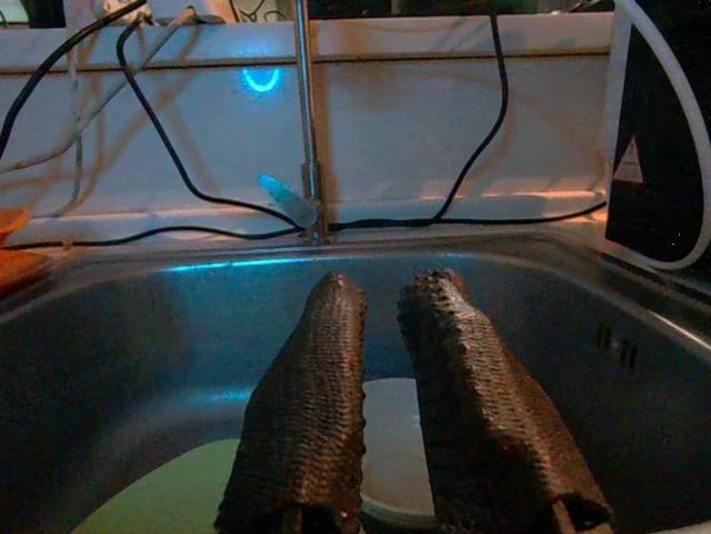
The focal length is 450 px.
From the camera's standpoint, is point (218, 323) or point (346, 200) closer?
point (218, 323)

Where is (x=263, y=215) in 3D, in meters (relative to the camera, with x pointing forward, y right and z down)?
(0.533, -0.108, -0.057)

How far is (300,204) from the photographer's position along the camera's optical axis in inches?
18.36

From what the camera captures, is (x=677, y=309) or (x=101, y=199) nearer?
(x=677, y=309)

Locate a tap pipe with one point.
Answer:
(308, 124)

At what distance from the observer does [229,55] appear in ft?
1.55

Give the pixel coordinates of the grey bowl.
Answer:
[389, 446]

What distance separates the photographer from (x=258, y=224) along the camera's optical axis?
532 millimetres

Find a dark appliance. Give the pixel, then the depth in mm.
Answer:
(662, 124), 338 mm

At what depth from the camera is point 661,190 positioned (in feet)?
1.16

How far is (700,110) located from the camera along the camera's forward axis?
0.29 metres

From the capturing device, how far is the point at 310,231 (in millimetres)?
495

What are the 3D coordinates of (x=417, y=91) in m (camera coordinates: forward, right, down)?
(0.503, 0.070, -0.193)

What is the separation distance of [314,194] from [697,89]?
33.2 centimetres

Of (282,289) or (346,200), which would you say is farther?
(346,200)

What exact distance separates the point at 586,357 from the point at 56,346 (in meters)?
0.43

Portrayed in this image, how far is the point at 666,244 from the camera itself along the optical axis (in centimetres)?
36.1

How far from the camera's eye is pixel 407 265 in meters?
0.46

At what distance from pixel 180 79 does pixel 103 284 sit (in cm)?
23.7

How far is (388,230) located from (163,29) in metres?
0.31
